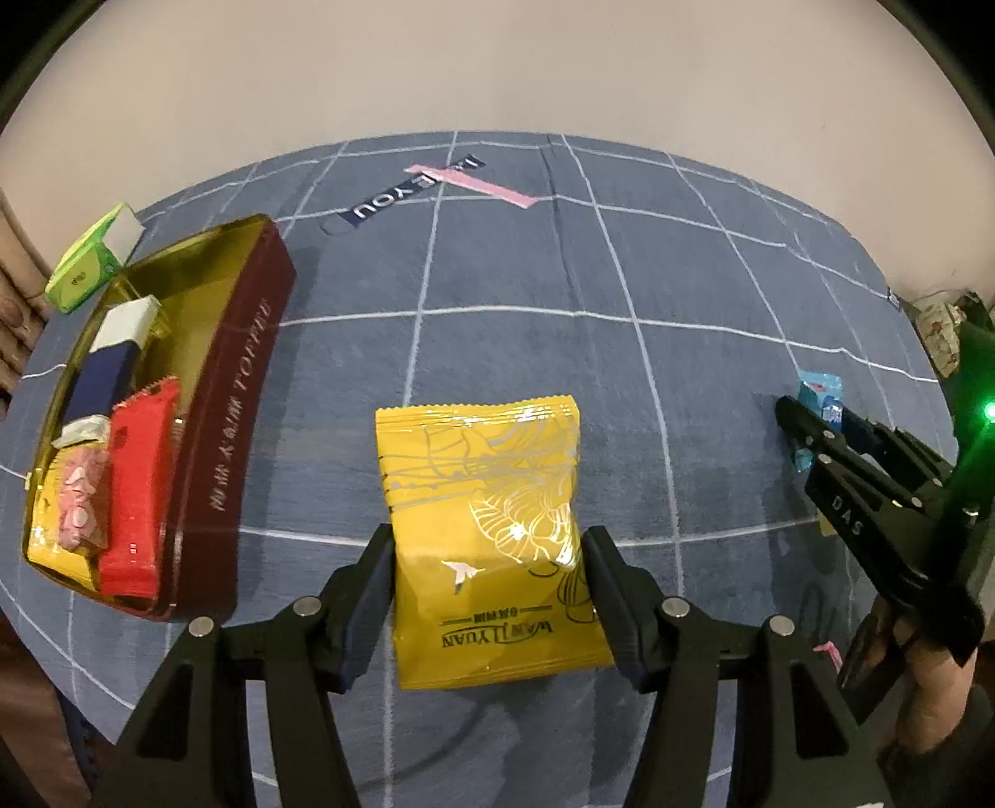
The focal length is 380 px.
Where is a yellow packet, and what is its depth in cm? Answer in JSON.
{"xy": [492, 598], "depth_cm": 10.0}
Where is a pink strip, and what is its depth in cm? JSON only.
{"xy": [443, 175], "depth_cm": 28.0}
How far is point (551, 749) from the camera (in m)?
0.113
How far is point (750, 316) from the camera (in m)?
0.216
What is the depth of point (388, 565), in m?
0.099
